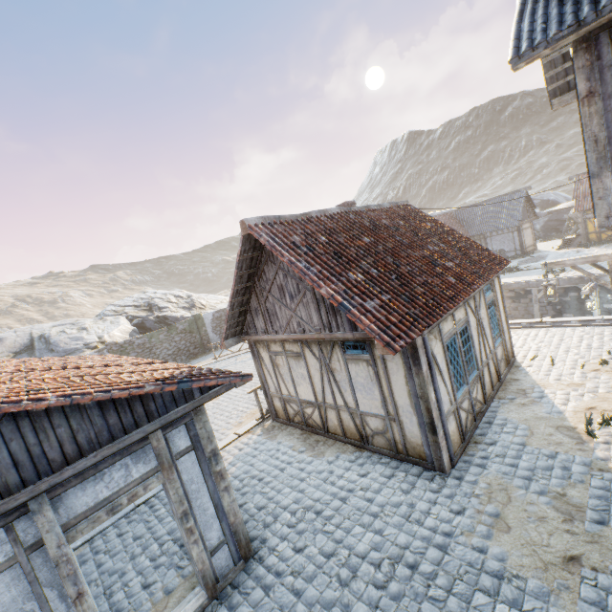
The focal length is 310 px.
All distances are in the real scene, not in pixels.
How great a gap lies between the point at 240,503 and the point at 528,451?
20.2 feet

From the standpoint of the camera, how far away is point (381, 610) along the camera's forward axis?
4148 millimetres

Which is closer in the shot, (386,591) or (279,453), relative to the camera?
(386,591)

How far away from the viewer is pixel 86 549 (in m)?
6.80

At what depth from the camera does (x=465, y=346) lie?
723 cm

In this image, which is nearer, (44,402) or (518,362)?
(44,402)

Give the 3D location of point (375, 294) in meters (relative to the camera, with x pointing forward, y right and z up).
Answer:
(6.13, 1.39, 0.24)

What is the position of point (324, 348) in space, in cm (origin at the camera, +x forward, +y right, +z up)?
(755, 46, -105)

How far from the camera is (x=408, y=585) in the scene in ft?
14.3

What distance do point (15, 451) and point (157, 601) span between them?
3.76 meters

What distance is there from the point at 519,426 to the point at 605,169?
5.27 m

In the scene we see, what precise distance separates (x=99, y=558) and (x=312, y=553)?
4.71m

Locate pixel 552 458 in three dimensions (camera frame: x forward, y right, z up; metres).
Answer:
(5.79, 4.66, -2.89)

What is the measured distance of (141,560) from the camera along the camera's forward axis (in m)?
6.08

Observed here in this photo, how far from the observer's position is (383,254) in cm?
765

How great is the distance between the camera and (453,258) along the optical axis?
29.0 ft

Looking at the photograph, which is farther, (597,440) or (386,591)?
(597,440)

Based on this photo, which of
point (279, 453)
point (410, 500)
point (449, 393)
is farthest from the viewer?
point (279, 453)

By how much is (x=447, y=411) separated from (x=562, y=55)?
8960mm

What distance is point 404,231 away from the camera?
9.43 m

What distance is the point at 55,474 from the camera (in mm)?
3707

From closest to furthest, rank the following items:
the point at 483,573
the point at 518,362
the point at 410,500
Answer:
the point at 483,573, the point at 410,500, the point at 518,362

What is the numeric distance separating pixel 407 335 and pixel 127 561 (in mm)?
7133
